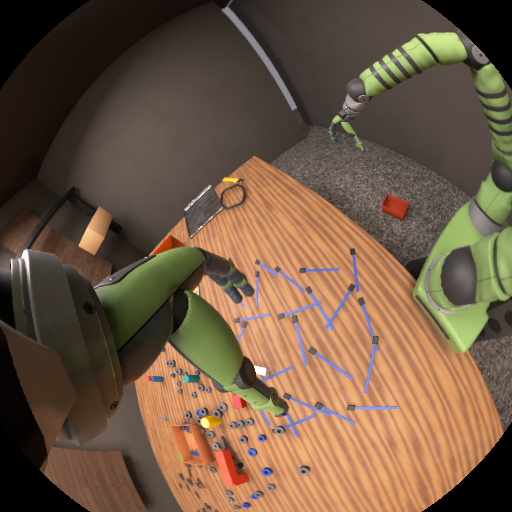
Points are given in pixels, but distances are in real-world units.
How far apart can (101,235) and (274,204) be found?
1.659 meters

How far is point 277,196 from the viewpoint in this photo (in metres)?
0.972

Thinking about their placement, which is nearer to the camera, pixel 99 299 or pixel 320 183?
pixel 99 299

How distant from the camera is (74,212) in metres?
1.560

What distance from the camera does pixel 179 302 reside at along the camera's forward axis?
0.073 m

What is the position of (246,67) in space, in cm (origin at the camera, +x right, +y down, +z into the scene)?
(-11.7, -232.8, 141.0)

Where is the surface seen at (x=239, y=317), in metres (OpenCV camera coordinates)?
(-0.070, 0.262, 0.751)

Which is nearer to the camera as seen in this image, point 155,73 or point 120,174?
point 155,73

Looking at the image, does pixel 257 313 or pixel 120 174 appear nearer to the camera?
pixel 257 313

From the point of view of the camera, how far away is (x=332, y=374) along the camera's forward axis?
18.47 inches

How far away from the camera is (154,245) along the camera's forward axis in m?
2.641

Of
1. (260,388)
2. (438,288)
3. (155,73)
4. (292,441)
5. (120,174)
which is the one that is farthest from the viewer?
(120,174)

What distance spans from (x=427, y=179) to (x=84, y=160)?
12.662 feet

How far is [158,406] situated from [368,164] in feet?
9.178

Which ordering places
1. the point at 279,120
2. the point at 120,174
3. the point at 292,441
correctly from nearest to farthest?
the point at 292,441, the point at 120,174, the point at 279,120

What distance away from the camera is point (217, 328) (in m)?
0.079

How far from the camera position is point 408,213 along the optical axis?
3.868 feet

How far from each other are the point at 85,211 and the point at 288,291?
2546 millimetres

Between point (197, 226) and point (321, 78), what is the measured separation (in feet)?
7.780

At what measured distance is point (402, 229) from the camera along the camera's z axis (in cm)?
116.8

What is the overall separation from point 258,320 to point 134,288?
0.691 meters

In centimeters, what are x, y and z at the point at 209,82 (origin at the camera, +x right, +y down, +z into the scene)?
(-54.8, -204.5, 142.9)

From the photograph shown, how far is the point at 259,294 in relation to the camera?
754 millimetres
